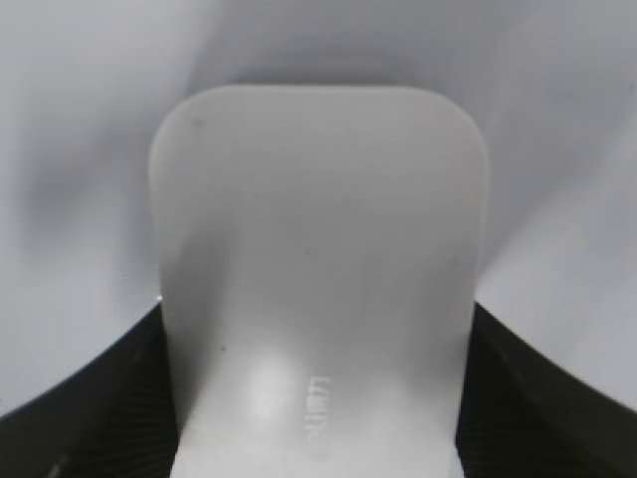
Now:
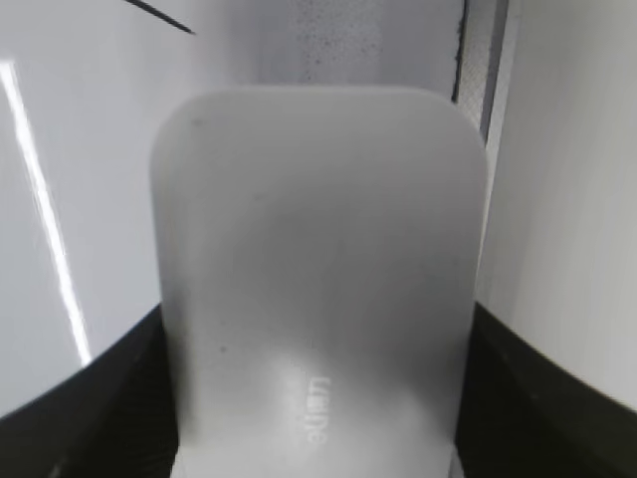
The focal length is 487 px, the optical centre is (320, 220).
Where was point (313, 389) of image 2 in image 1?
moved
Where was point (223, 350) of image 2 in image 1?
moved
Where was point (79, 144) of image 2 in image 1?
hidden
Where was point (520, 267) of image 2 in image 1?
out of view
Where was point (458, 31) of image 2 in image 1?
out of view
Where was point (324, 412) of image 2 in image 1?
moved
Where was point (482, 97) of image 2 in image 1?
out of view
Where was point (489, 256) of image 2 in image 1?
out of view
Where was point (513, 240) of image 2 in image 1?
out of view
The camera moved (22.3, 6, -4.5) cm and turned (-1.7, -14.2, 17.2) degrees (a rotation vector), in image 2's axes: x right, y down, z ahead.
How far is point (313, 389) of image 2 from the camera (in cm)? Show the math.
Match in image 1: it moved, so can't triangulate
Depth ~ 10.4 cm
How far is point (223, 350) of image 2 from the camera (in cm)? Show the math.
Match in image 1: it moved, so can't triangulate
Depth ~ 9.9 cm
